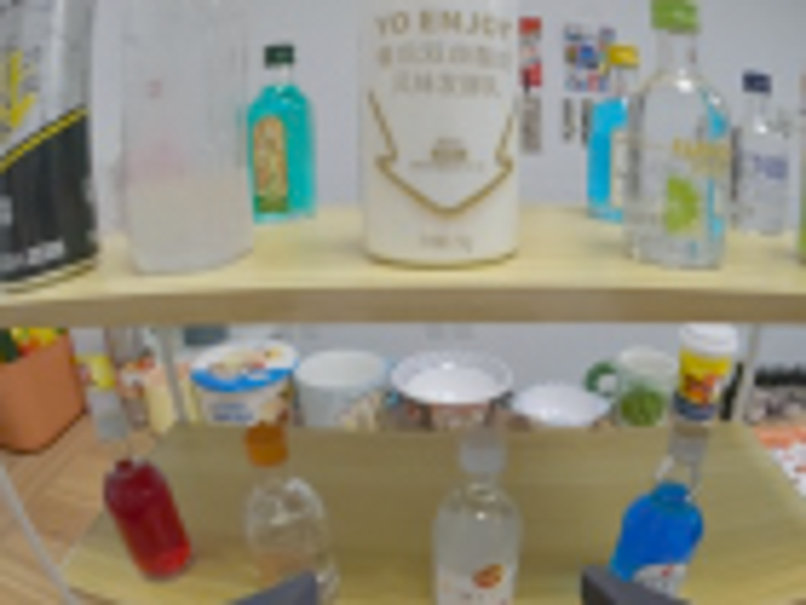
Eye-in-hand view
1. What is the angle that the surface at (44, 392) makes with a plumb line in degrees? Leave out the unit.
7
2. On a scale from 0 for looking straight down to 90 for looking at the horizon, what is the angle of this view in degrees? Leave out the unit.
72
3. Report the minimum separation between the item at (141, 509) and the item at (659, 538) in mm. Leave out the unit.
214
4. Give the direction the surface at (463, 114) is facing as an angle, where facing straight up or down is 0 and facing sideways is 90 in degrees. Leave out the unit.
89
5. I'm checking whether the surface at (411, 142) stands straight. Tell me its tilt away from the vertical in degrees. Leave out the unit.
1
